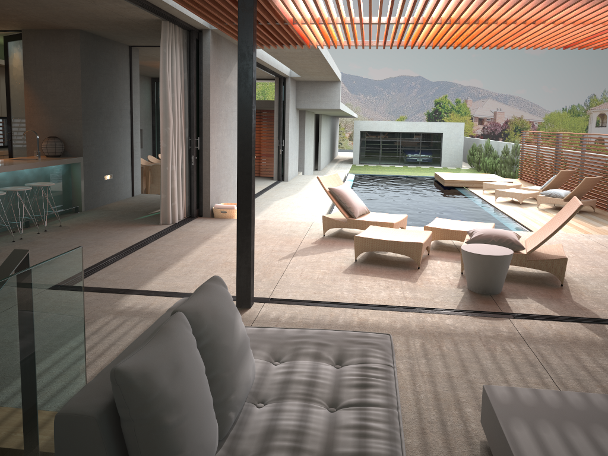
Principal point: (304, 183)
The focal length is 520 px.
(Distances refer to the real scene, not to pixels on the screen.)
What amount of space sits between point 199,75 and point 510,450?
7198 mm

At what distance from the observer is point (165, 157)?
767cm

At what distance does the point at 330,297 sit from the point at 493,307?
1417 mm

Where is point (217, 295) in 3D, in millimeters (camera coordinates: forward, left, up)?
(2111, 350, -448)

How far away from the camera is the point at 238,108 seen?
13.7 ft

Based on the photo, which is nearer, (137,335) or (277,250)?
(137,335)

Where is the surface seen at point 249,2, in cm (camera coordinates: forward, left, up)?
(406, 42, 141)

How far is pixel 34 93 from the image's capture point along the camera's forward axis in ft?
28.3

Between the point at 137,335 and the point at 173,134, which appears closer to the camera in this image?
the point at 137,335

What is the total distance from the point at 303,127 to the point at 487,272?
16147mm

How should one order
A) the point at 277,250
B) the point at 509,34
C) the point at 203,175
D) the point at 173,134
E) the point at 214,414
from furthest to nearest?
the point at 203,175, the point at 173,134, the point at 509,34, the point at 277,250, the point at 214,414

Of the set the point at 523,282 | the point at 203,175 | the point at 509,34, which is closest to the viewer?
the point at 523,282

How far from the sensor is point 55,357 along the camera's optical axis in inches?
82.9

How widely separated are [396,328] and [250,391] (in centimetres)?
198

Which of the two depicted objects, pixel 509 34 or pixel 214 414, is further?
pixel 509 34

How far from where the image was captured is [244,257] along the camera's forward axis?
4.29 meters

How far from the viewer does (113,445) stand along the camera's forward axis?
4.71ft

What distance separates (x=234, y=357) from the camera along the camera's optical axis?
201 centimetres

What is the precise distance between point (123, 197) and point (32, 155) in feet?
6.16

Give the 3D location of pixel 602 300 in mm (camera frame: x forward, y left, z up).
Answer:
(4778, -2717, -1063)

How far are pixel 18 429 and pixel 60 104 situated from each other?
7.64m

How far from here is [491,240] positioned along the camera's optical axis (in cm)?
544

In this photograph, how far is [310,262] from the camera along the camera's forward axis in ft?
19.3
